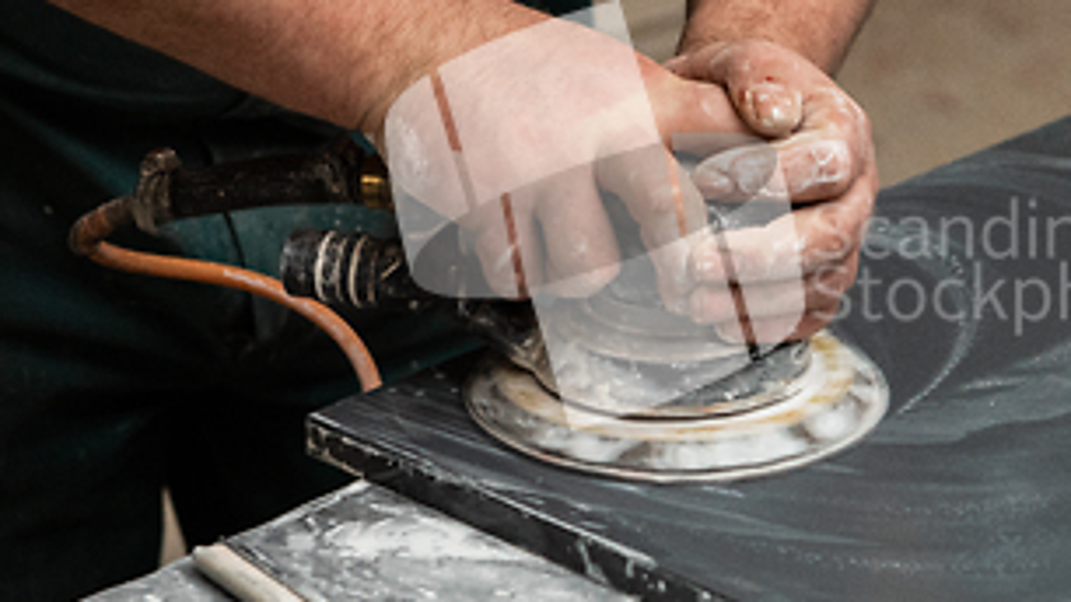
Bigger object, the sander disc at x=687, y=439 or the power sander at x=526, y=372? answer pls
Answer:
The power sander.
How far away from the viewer does the power sander at x=526, y=372 sit?
Answer:
1025mm.
